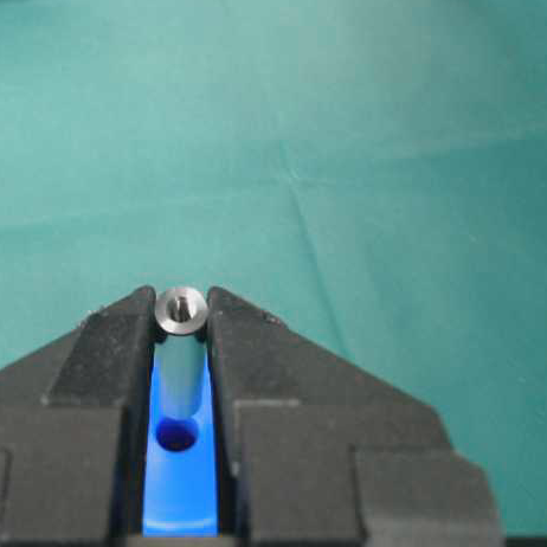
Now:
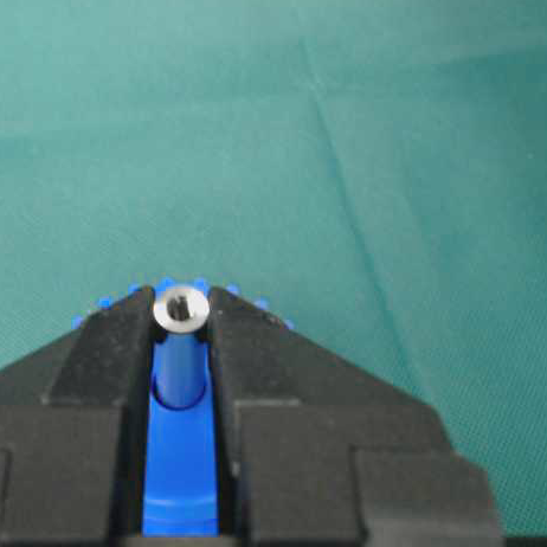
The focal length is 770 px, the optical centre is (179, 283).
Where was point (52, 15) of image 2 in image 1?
[69, 118]
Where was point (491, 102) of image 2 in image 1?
[441, 193]
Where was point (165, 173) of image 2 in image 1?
[166, 254]
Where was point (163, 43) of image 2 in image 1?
[164, 142]
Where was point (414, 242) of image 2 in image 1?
[375, 312]
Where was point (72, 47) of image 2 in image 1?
[87, 146]
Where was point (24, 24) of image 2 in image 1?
[45, 126]
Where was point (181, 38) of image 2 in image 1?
[179, 138]
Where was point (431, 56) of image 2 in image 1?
[390, 153]
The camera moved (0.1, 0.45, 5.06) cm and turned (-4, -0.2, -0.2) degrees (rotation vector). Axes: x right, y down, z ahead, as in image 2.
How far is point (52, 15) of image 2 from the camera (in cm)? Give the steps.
Match in image 1: (69, 118)
Lens distortion: small
With the camera's turn undone = (69, 118) rotated by (4, 0.2, 0.2) degrees = (71, 61)
Shift in y = 61 - 15 = 46 px
Pixels from centre = 61 - 283 = -222 px
Depth = (focal length × move down - pixels from centre × move ahead) / shift = (770 × 0.45 - (-222) × 5.06) / 46 = (346.5 - (-1123.32)) / 46 = 1469.82 / 46 = 32.0 cm
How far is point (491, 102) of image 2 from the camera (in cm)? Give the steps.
Match in image 1: (441, 193)
Lens distortion: small
With the camera's turn undone = (441, 193) rotated by (4, 0.2, 0.2) degrees = (447, 139)
Shift in x = 447 - 491 = -44 px
Pixels from centre = 447 - 179 = 268 px
Depth = (focal length × move right - pixels from centre × move ahead) / shift = (770 × 0.1 - 268 × 5.06) / (-44) = (77 - 1356.08) / (-44) = -1279.08 / (-44) = 29.1 cm
